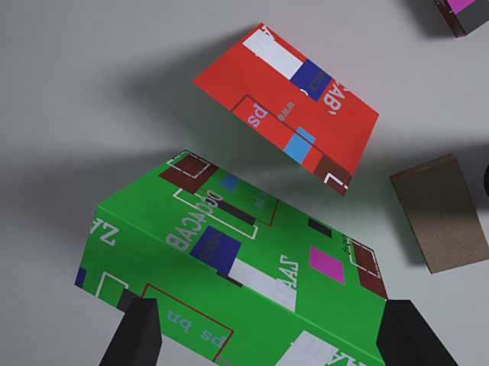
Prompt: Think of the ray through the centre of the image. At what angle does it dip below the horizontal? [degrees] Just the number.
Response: 66

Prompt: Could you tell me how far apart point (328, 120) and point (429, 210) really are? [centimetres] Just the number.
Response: 10.5

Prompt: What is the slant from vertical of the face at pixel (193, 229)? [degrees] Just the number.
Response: 0

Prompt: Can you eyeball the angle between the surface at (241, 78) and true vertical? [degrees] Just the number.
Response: 32

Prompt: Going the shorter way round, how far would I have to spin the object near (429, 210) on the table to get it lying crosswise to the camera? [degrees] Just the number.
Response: 61

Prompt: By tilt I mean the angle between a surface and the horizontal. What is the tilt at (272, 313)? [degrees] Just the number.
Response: 0

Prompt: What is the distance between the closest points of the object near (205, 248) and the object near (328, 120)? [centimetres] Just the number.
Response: 5.1

